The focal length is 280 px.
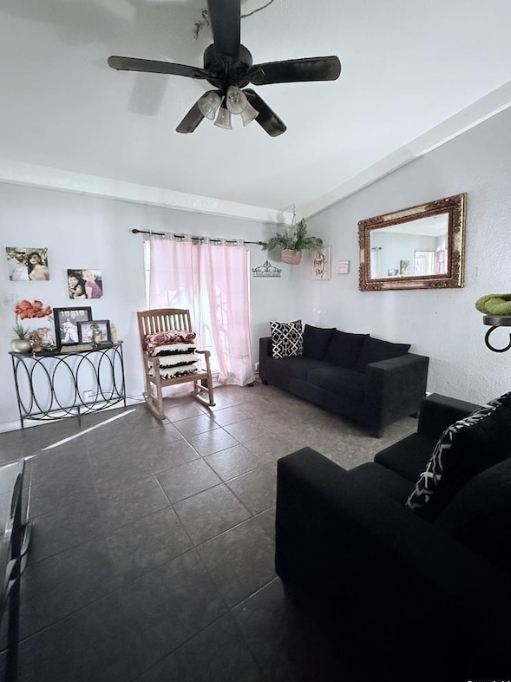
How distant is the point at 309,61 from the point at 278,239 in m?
2.49

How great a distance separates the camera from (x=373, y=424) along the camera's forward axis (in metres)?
2.46

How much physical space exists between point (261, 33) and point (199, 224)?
6.91ft

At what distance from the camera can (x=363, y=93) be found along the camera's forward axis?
1.94 m

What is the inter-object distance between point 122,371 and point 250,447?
5.39 feet

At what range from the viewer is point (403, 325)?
299 centimetres

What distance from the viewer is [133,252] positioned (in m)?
3.14

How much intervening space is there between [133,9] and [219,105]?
568mm

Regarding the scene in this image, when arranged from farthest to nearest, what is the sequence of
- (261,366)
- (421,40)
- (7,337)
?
(261,366)
(7,337)
(421,40)

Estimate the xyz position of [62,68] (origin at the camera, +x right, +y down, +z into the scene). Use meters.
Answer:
(-1.11, -1.58, 1.61)

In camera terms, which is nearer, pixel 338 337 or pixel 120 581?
pixel 120 581

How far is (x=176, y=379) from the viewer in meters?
3.00

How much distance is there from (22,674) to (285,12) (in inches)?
118

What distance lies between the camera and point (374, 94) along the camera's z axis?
6.42 feet

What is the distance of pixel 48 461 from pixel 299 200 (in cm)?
384

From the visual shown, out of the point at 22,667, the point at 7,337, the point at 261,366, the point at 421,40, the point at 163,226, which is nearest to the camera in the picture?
the point at 22,667

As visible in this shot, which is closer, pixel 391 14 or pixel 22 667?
pixel 22 667

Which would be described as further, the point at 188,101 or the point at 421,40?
the point at 188,101

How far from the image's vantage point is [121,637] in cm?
111

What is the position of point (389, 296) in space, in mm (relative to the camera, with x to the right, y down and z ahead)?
(1480, -498, 3075)

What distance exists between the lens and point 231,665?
1.02 metres

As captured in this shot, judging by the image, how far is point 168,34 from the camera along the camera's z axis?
57.7 inches

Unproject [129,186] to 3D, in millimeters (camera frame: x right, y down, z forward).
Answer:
(-1303, -1609, 2933)
